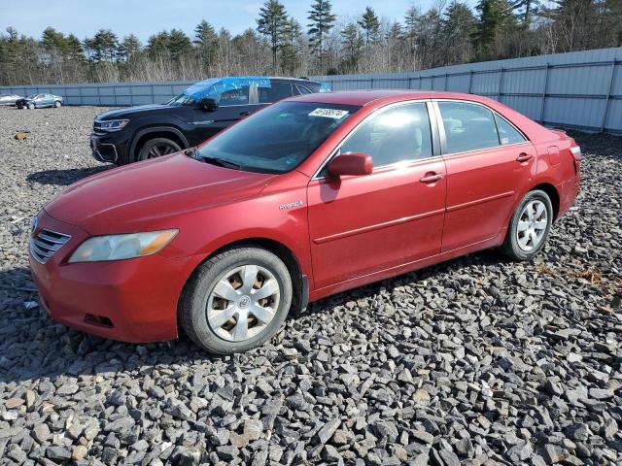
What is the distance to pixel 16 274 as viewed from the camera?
14.5 ft

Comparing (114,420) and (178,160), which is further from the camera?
(178,160)

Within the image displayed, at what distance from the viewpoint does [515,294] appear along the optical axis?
403 cm

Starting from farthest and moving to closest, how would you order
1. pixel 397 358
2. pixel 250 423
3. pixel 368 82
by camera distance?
1. pixel 368 82
2. pixel 397 358
3. pixel 250 423

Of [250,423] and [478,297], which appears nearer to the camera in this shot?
[250,423]

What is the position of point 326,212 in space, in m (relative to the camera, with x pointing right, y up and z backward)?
(0.10, 0.14, -3.27)

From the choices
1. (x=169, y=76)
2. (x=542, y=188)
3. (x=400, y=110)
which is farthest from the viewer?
(x=169, y=76)

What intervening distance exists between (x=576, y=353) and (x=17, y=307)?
4.05 m

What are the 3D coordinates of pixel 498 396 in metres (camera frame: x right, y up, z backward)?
(1.06, -0.93, -2.79)

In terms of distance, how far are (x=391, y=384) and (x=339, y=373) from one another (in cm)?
32

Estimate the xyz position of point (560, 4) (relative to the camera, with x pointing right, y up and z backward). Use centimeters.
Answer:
(1964, 1803, -3869)

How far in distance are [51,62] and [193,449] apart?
80.7 metres

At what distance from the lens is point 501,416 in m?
2.64

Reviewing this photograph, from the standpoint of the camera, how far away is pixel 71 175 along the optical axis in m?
9.27

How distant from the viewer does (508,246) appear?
451 centimetres

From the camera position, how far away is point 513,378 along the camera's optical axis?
294 cm

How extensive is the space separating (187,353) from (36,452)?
1.00 metres

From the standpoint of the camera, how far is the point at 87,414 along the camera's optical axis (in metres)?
2.64

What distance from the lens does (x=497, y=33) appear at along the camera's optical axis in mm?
46688

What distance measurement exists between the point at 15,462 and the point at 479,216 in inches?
140

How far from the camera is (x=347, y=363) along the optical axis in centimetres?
309

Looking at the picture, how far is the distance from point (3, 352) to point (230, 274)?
1.61 meters
